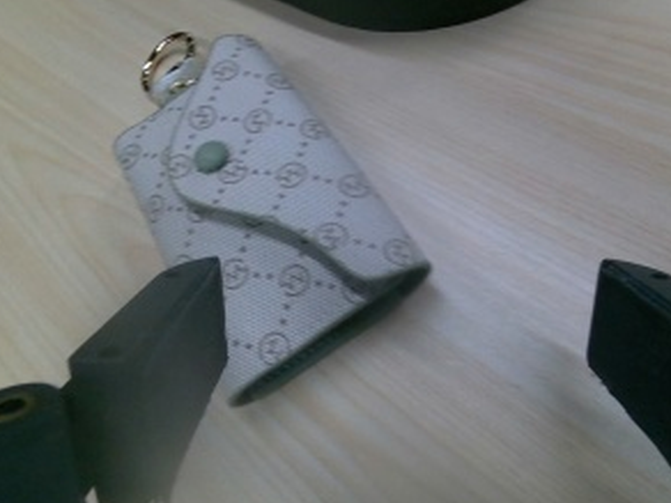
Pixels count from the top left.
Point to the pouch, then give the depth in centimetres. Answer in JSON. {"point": [265, 207], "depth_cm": 14}
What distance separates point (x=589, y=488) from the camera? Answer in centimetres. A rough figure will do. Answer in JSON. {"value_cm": 11}
